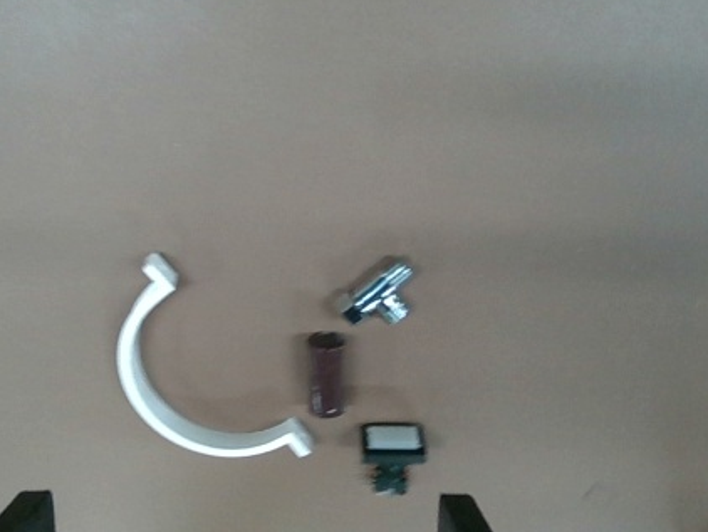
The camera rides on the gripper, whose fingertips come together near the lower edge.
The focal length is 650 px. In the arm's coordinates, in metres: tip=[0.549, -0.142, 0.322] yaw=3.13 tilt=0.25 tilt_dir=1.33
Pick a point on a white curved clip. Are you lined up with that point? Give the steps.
White curved clip: at (291, 435)
Going straight down, the gripper lands at: (297, 223)
Gap right in the image: about -0.007 m
Gap up in the image: about -0.170 m
Image right, in the arm's axes = (cos(yaw), sin(yaw)) = (cos(3.13), sin(3.13)) = (-1.000, 0.012)
Image up, in the arm's axes = (-sin(yaw), cos(yaw)) = (-0.012, -1.000)
Move = gap right * image right + gap up * image up = -0.007 * (-1.000, 0.012) + (-0.170) * (-0.012, -1.000) = (0.009, 0.170) m
New position = tip + move = (0.549, -0.142) + (0.009, 0.170) = (0.558, 0.028) m
Length of the move = sqrt(0.009^2 + 0.170^2) = 0.170 m
Lined up (within 0.02 m)? 0.170 >= 0.02, so no
